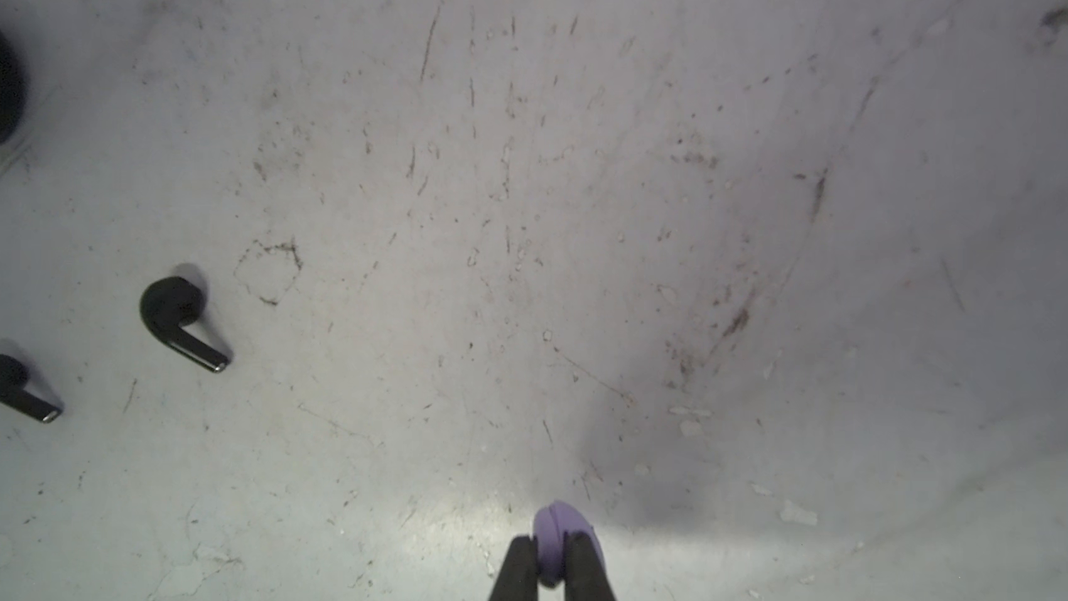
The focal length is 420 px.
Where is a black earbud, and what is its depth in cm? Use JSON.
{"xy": [171, 303], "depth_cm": 13.6}
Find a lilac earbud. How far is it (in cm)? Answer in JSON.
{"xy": [560, 520], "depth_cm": 10.8}
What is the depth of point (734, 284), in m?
0.116
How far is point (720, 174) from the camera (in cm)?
11.6
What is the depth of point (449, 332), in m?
0.131
